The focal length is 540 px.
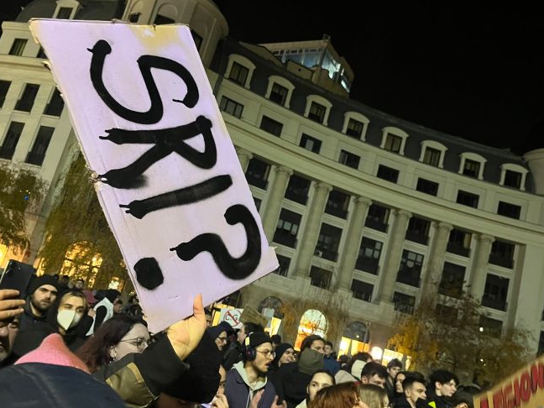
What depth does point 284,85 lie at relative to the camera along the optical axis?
1905 inches

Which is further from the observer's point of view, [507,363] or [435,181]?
[435,181]

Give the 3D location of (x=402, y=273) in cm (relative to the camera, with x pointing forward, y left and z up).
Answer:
(4858, -1183, -628)

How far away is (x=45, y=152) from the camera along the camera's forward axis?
38.9m

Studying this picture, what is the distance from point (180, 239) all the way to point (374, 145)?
48354mm

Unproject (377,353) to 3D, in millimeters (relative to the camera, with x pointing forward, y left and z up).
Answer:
(42269, -8323, -11837)

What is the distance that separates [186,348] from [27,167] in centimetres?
3983

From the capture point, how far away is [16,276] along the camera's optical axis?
5739mm

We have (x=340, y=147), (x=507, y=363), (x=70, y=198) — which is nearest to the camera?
(x=70, y=198)

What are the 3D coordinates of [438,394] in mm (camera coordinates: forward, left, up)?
(7021, -2187, -2495)

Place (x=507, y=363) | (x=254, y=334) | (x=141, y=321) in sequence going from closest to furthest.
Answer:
1. (x=141, y=321)
2. (x=254, y=334)
3. (x=507, y=363)

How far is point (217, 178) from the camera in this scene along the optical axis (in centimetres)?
334

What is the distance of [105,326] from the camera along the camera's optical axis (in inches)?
152

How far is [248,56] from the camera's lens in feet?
156

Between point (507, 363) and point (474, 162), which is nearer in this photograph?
point (507, 363)

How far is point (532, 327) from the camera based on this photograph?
46729 mm

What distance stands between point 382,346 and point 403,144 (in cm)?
1898

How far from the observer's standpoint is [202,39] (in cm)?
4407

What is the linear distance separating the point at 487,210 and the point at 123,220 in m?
51.8

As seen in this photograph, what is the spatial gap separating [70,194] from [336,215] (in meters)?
23.8

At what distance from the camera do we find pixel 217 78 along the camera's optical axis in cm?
4452

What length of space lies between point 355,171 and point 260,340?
141 ft

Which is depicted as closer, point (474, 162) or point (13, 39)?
point (13, 39)
